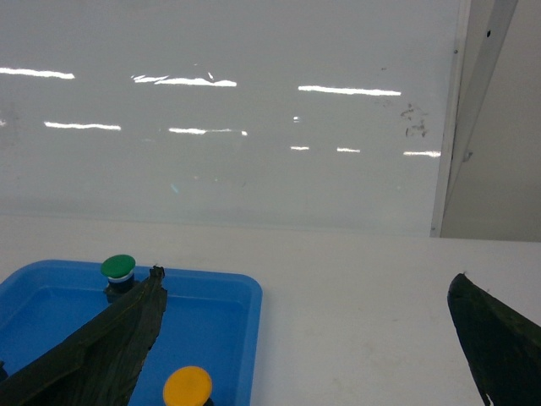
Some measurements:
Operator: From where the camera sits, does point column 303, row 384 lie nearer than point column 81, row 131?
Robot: yes
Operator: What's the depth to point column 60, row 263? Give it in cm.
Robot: 46.3 cm
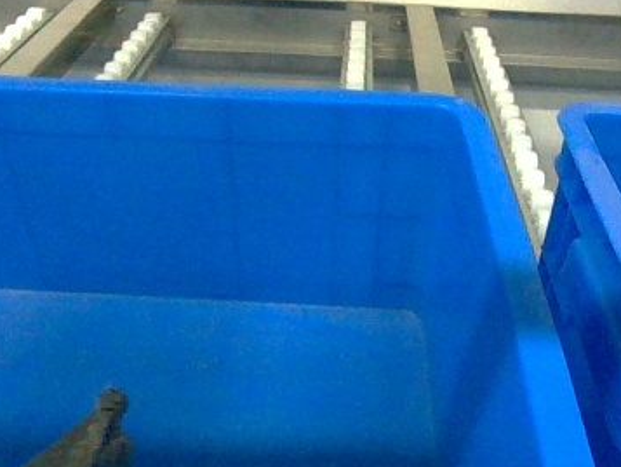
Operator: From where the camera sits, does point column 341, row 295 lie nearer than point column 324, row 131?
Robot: no
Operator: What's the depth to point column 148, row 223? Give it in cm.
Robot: 45.7 cm
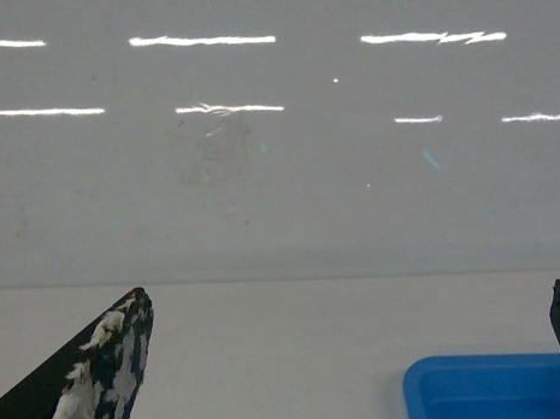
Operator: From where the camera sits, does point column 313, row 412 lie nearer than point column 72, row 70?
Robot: yes
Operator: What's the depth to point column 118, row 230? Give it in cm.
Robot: 60.3 cm
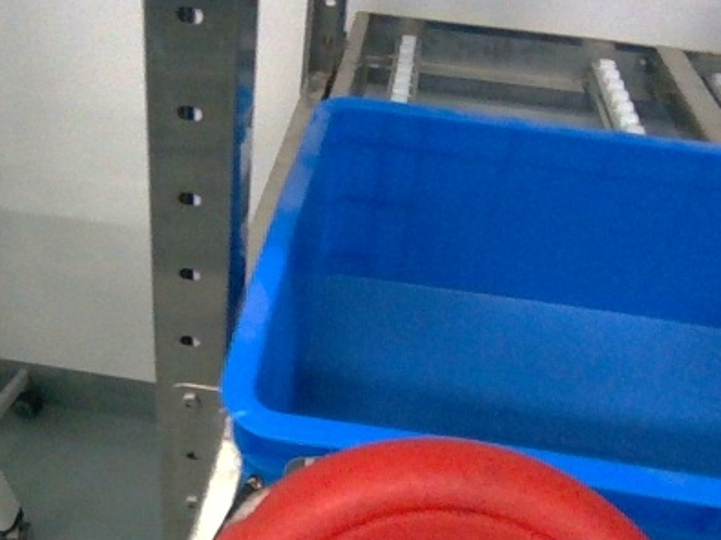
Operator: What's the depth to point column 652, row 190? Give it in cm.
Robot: 56.4 cm
